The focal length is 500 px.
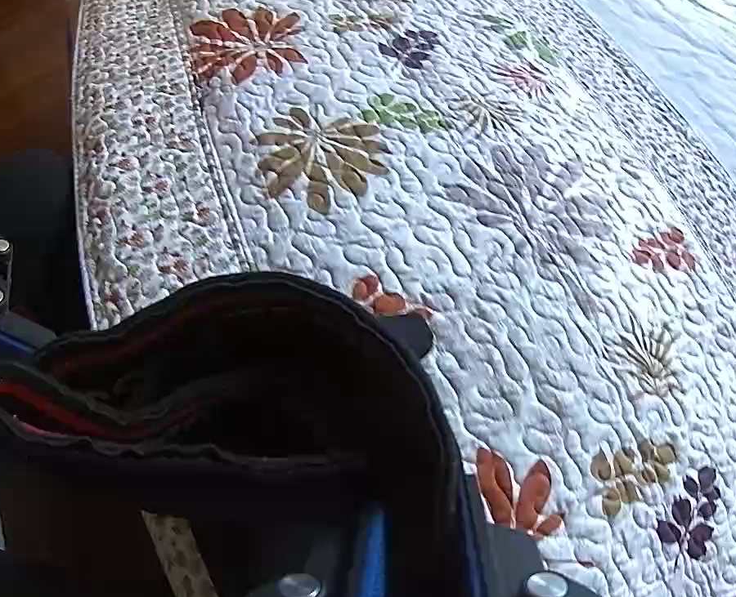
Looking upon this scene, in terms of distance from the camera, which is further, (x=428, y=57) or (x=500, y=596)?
(x=428, y=57)

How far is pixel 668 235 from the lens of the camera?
19.66 inches

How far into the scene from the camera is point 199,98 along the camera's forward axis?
534 mm

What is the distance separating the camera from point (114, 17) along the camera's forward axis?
0.610 m

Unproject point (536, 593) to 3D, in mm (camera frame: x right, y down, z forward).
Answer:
(27, 47, 68)

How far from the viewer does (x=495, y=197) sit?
0.489m

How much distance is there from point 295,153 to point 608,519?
449 mm

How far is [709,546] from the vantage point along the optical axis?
33.1 cm

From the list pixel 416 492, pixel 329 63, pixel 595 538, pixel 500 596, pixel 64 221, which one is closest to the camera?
pixel 500 596

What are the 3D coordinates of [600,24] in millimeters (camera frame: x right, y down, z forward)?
(382, -498, 716)

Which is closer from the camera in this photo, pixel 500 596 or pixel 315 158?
pixel 500 596

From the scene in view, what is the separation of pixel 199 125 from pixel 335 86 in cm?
15.9

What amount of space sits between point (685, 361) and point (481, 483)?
0.249 m

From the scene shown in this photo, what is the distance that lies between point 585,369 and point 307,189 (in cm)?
30.6

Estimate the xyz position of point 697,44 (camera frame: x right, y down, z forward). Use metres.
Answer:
(0.627, -0.543, 0.754)

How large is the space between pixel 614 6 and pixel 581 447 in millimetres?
849

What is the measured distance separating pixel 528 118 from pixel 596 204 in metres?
0.136

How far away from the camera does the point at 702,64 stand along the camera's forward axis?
72.4cm

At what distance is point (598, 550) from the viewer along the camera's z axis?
0.333 m

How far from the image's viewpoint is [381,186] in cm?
48.6

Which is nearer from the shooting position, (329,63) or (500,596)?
(500,596)

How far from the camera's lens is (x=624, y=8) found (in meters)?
0.766

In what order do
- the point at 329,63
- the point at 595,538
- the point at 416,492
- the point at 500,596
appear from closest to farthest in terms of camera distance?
1. the point at 500,596
2. the point at 416,492
3. the point at 595,538
4. the point at 329,63
